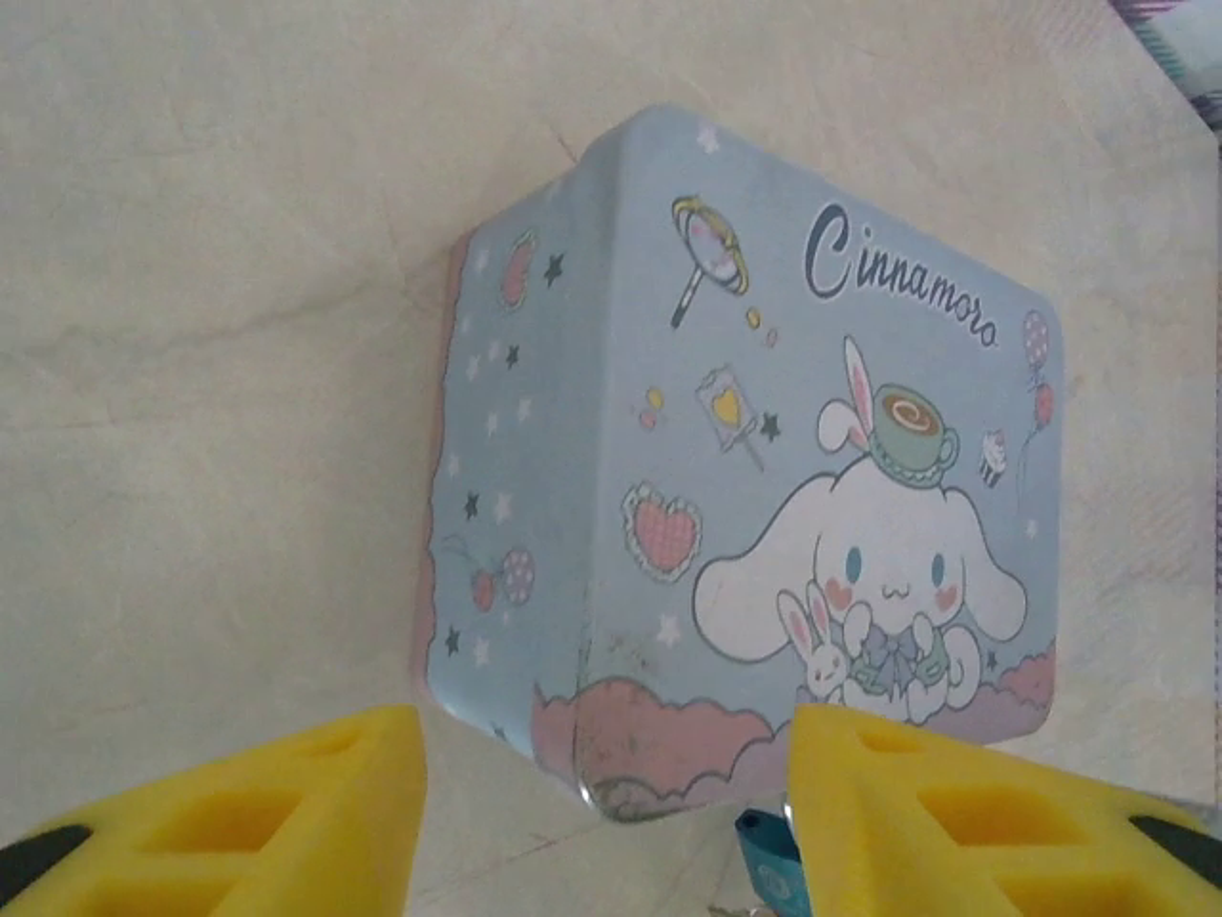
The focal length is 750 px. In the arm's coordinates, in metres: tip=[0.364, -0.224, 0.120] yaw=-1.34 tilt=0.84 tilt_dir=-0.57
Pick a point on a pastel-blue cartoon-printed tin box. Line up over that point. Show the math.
Pastel-blue cartoon-printed tin box: pixel (749, 438)
Going straight down, the gripper lands at: (331, 648)
Error right in the image ~ 0.052 m
Error up in the image ~ 0.044 m
Image right, in the arm's axes = (cos(yaw), sin(yaw)) = (cos(-1.34), sin(-1.34)) = (0.229, -0.973)
Image up, in the arm's axes = (-sin(yaw), cos(yaw)) = (0.973, 0.229)
Move = error right * image right + error up * image up = 0.052 * (0.229, -0.973) + 0.044 * (0.973, 0.229) = (0.055, -0.041) m
New position = tip + move = (0.364, -0.224) + (0.055, -0.041) = (0.419, -0.265) m
Length of the move = sqrt(0.055**2 + (-0.041)**2) = 0.069 m
Lined up before moving (within 0.02 m)? 0.069 >= 0.02, so no
